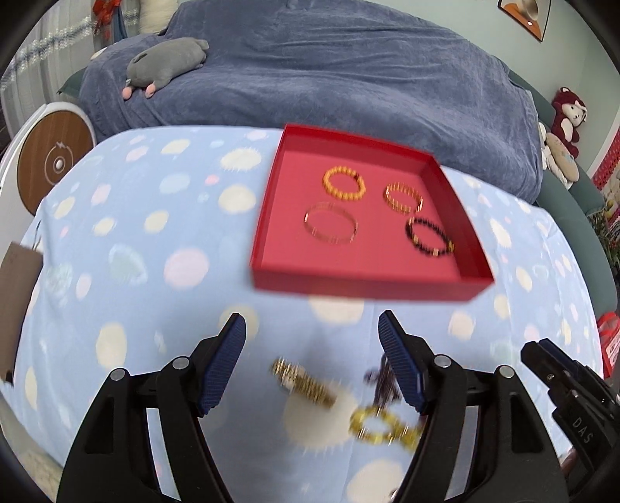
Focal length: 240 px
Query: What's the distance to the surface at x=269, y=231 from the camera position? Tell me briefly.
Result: 25.1 centimetres.
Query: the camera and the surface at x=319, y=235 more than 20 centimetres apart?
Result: Yes
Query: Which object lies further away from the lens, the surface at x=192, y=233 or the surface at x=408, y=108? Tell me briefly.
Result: The surface at x=408, y=108 is the more distant one.
